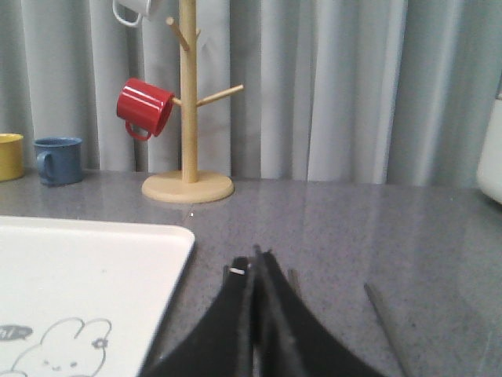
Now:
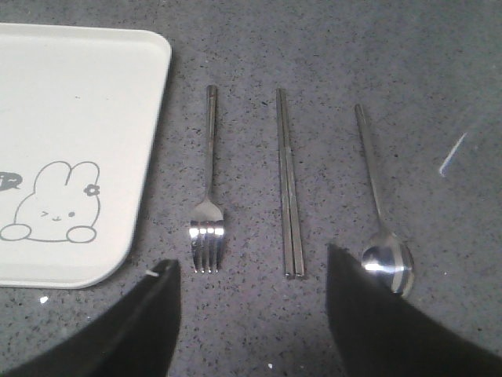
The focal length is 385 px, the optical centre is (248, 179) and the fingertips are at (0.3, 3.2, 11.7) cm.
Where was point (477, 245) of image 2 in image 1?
out of view
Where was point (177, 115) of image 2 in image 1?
[194, 287]
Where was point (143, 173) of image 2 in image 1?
[153, 330]
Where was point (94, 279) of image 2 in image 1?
out of view
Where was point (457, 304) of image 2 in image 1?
out of view
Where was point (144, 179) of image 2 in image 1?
[154, 335]
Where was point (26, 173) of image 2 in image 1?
[38, 327]
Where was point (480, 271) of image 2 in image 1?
out of view
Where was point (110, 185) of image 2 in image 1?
[120, 340]
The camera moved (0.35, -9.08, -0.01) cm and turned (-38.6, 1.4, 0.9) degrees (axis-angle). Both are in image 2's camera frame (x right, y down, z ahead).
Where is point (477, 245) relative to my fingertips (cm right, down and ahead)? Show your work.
Same point in image 1: out of view, so can't triangulate
Estimated depth ≈ 28.8 cm
Right of the camera ≈ 16.9 cm
Down from the camera ≈ 4.9 cm
From the fingertips = (right, down, depth) - fingertips = (16.9, 4.9, 28.8) - (0.3, 3.2, 11.7) = (16.6, 1.7, 17.1) cm
Between the fingers? no
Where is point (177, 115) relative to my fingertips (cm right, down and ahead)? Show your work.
Same point in image 1: (194, 287)
Lens distortion: small
Corrected for the turn = (194, 287) rotated by (38.6, -1.4, -0.9) degrees = (181, 17)
Shift in y = 17 - 115 = -98 px
Pixels from centre = 17 - 179 = -162 px
Depth = (focal length × move down - pixels from centre × move ahead) / shift = (385 × (-9.08) - (-162) × (-0.01)) / (-98) = (-3495.8 - 1.62) / (-98) = -3497.42 / (-98) = 35.7 cm
Right of the camera = (x - centre x) × depth / focal length = (177 - 248) × 35.7 / 385 = -6.6 cm
Down from the camera = (y - centre y) × depth / focal length = (115 - 179) × 35.7 / 385 = -5.9 cm
From the fingertips = (right, down, depth) - fingertips = (-6.6, -5.9, 35.7) - (0.3, 3.2, 11.7) = (-6.9, -9.1, 24.0) cm
Between the fingers? no
